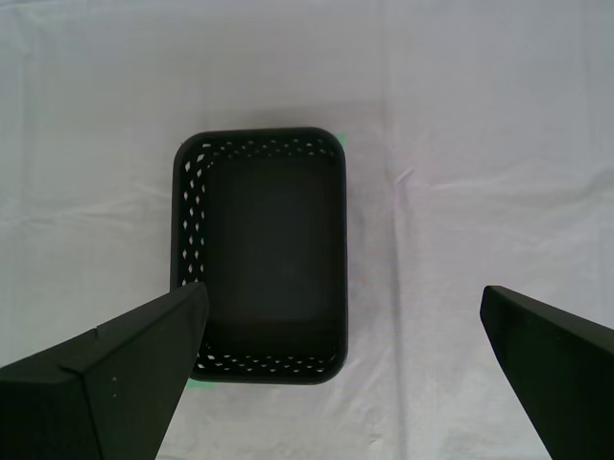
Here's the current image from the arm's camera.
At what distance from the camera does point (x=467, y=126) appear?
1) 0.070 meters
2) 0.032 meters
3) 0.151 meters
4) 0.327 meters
4) 0.327 meters

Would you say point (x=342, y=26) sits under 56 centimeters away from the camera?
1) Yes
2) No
1) Yes

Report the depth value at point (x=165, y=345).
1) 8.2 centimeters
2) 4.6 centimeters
1) 8.2 centimeters

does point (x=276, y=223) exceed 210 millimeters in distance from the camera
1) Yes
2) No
1) Yes

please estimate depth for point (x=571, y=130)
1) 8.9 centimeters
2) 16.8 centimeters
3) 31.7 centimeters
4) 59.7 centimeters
3) 31.7 centimeters

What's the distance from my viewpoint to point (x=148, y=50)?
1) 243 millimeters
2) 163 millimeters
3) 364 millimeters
3) 364 millimeters

